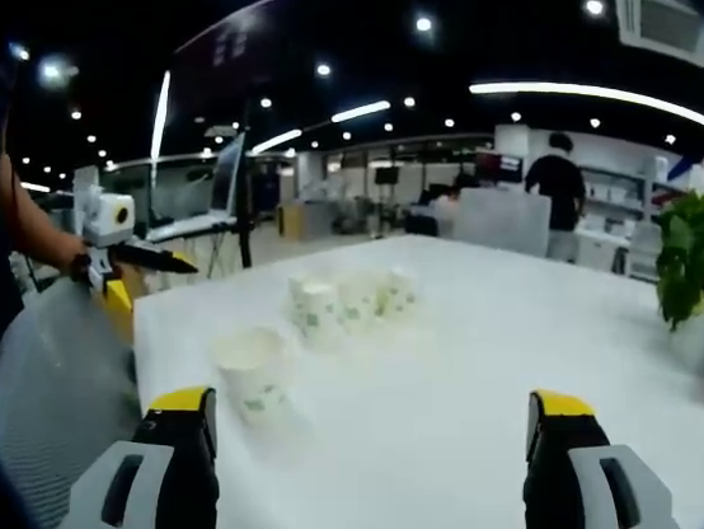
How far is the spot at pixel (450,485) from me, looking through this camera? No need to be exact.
Estimated at 15 cm.

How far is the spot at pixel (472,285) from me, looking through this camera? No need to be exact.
Estimated at 61 cm.

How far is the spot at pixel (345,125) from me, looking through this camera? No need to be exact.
Estimated at 507 cm.

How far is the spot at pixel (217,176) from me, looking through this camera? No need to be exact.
Estimated at 86 cm.

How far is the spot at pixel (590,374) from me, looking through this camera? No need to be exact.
Estimated at 24 cm.

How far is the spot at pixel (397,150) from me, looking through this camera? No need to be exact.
Estimated at 515 cm.

